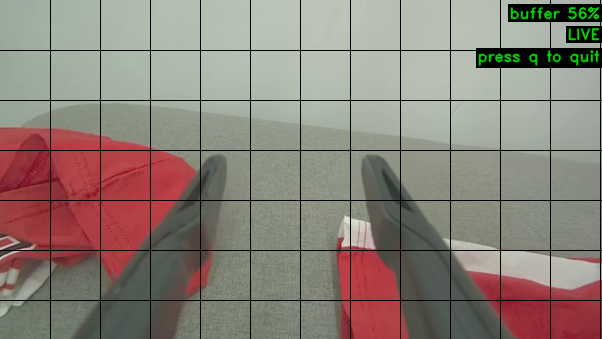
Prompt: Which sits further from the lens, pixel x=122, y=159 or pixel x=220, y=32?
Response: pixel x=220, y=32

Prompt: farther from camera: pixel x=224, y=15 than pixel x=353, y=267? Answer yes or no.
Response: yes

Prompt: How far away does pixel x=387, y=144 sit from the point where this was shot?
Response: approximately 17.2 inches

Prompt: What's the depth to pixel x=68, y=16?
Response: approximately 20.3 inches

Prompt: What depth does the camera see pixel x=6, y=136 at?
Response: approximately 8.5 inches

